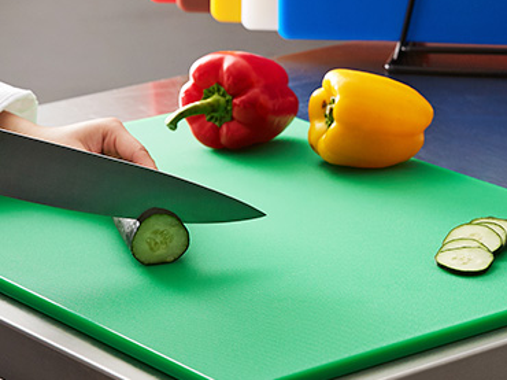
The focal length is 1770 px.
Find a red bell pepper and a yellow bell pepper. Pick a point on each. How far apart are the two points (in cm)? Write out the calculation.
Red bell pepper: at (236, 100), depth ≈ 149.2 cm
Yellow bell pepper: at (366, 120), depth ≈ 143.1 cm
Offset in the image plane ≈ 11.0 cm
Depth offset = 149.2 - 143.1 = 6.1 cm
Total distance = √(offset in the image plane² + depth offset²) = √(11.0² + 6.1²) = 12.6 cm
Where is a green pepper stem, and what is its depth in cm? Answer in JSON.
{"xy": [206, 107], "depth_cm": 148.5}
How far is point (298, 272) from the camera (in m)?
1.191
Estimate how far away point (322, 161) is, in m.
1.443
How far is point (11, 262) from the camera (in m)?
1.200
